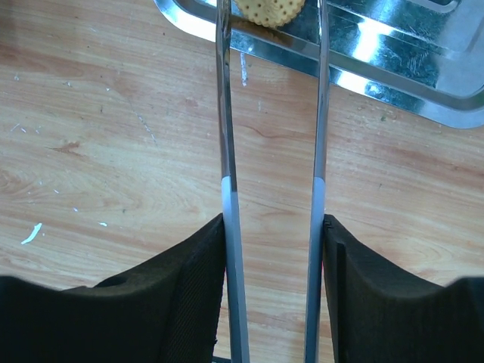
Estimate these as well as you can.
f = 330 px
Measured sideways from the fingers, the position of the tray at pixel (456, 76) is 12.1 centimetres right.
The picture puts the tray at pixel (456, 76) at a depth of 22.5 centimetres.
